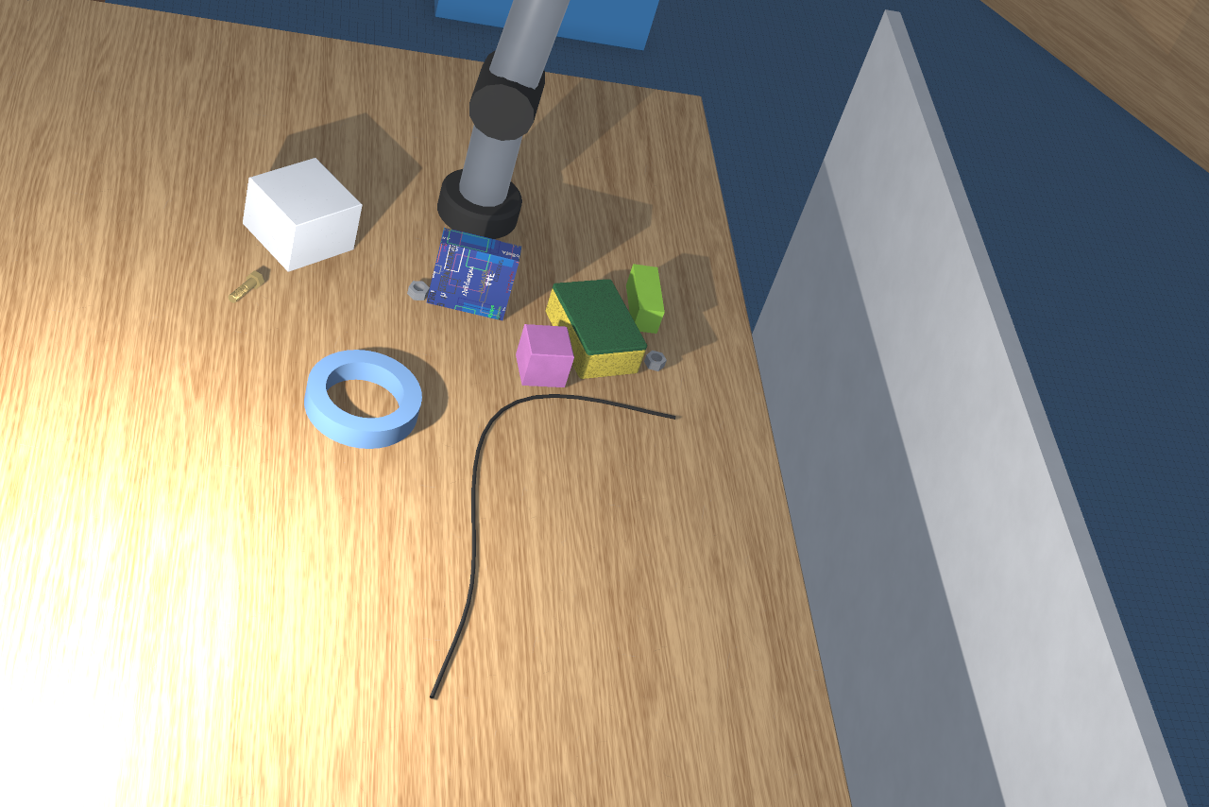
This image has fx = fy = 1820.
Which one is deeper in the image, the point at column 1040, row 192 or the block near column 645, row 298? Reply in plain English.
The point at column 1040, row 192 is farther.
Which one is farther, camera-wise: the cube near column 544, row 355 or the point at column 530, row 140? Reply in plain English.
The point at column 530, row 140, it's more distant.
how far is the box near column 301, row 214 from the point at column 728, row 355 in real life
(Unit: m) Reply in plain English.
It's about 0.48 m.
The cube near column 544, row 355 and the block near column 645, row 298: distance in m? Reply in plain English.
Roughly 0.17 m in a straight line.
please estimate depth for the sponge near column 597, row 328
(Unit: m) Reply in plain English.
About 1.88 m from the camera.
